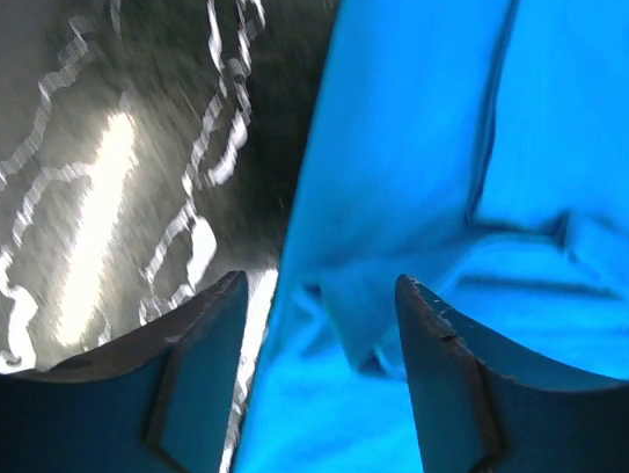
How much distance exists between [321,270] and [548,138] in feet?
0.33

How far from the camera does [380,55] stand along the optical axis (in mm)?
158

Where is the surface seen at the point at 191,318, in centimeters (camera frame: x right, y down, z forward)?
(-2.8, 1.9, 10.4)

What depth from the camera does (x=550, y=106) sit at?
0.548ft

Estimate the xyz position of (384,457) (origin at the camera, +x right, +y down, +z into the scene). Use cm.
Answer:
(3.3, 10.5, 21.3)

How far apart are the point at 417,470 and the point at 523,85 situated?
0.18 meters

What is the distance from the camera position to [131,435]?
0.200 ft

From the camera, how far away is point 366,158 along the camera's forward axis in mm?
169

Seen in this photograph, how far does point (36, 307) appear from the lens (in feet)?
0.58

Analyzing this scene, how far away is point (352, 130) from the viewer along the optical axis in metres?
0.17

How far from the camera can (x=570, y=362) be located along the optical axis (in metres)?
0.20

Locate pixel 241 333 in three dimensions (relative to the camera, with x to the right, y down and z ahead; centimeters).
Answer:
(-2.2, 2.9, 13.8)

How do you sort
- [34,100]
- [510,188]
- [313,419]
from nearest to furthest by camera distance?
[34,100] < [510,188] < [313,419]

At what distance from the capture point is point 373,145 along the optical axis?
0.17m

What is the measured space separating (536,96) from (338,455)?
0.17m

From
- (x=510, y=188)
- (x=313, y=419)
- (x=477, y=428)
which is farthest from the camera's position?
(x=313, y=419)

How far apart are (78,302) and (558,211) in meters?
0.20

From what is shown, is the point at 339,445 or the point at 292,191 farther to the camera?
the point at 339,445

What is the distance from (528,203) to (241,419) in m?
0.15

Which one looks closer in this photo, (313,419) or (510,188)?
(510,188)

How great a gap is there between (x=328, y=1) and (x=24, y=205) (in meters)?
0.13

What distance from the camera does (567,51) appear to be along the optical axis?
0.16 meters
